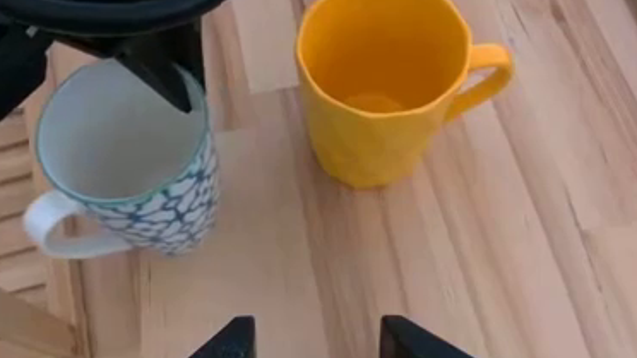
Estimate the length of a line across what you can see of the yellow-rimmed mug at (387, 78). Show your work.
Real size ≈ 9.3 cm
Edges: (318, 2), (436, 131)
Size in pixels = √((436 - 318)² + (131 - 2)²) = 175 px
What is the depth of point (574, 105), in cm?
37.0
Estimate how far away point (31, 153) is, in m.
0.378
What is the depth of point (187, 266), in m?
0.349
